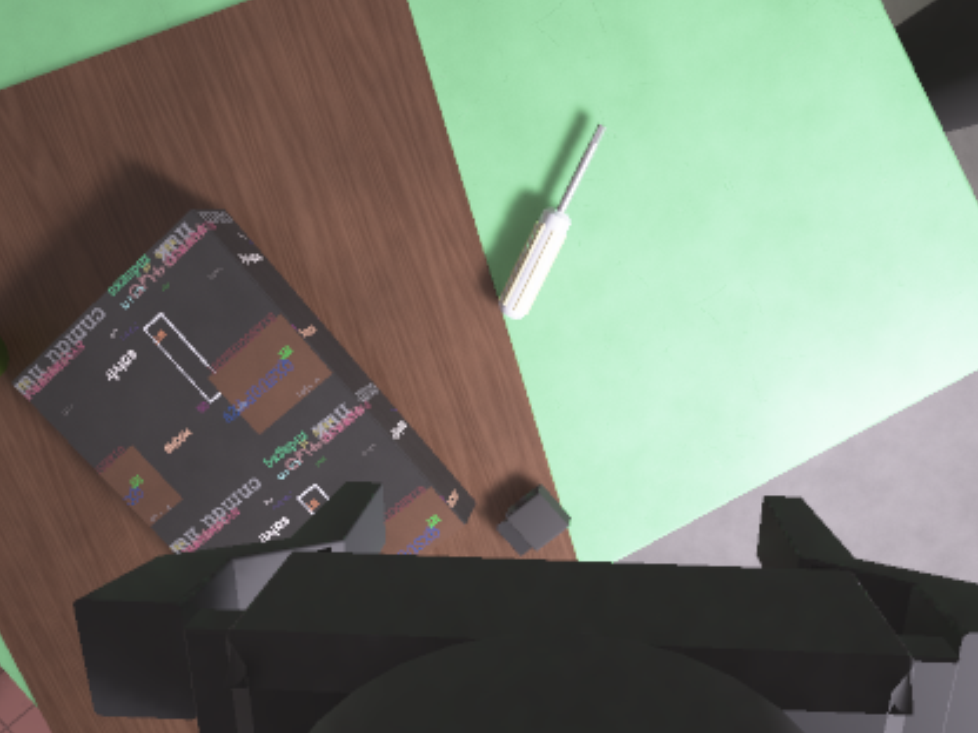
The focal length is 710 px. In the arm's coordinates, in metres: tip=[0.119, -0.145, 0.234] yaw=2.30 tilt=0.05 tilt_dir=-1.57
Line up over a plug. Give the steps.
Plug: at (534, 520)
Spot straight below the gripper: (594, 335)
Error right in the image ≈ -0.032 m
Error up in the image ≈ -0.112 m
Image right, in the arm's axes = (cos(yaw), sin(yaw)) = (cos(2.30), sin(2.30)) = (-0.666, 0.746)
Image up, in the arm's axes = (-sin(yaw), cos(yaw)) = (-0.746, -0.666)
Move = error right × image right + error up × image up = -0.032 × (-0.666, 0.746) + (-0.112) × (-0.746, -0.666) = (0.105, 0.051) m
New position = tip + move = (0.119, -0.145) + (0.105, 0.051) = (0.224, -0.094) m
Distance to move = √(0.105² + 0.051²) = 0.117 m
Lined up already (within 0.02 m)? 0.117 ≥ 0.02, so no
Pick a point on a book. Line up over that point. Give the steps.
Book: at (231, 402)
Spot straight below the gripper: (594, 335)
Error right in the image ≈ -0.206 m
Error up in the image ≈ -0.041 m
Image right, in the arm's axes = (cos(yaw), sin(yaw)) = (cos(2.30), sin(2.30)) = (-0.666, 0.746)
Image up, in the arm's axes = (-sin(yaw), cos(yaw)) = (-0.746, -0.666)
Move = error right × image right + error up × image up = -0.206 × (-0.666, 0.746) + (-0.041) × (-0.746, -0.666) = (0.168, -0.126) m
New position = tip + move = (0.119, -0.145) + (0.168, -0.126) = (0.287, -0.271) m
Distance to move = √(0.168² + (-0.126)²) = 0.210 m
Lined up already (within 0.02 m)? 0.210 ≥ 0.02, so no
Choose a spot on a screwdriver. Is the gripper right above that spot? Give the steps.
Screwdriver: at (544, 243)
Spot straight below the gripper: (594, 335)
Error right in the image ≈ -0.029 m
Error up in the image ≈ 0.053 m
Image right, in the arm's axes = (cos(yaw), sin(yaw)) = (cos(2.30), sin(2.30)) = (-0.666, 0.746)
Image up, in the arm's axes = (-sin(yaw), cos(yaw)) = (-0.746, -0.666)
Move = error right × image right + error up × image up = -0.029 × (-0.666, 0.746) + 0.053 × (-0.746, -0.666) = (-0.020, -0.057) m
New position = tip + move = (0.119, -0.145) + (-0.020, -0.057) = (0.099, -0.202) m
Distance to move = √((-0.020)² + (-0.057)²) = 0.060 m
Lined up (within 0.02 m)? 0.060 ≥ 0.02, so no
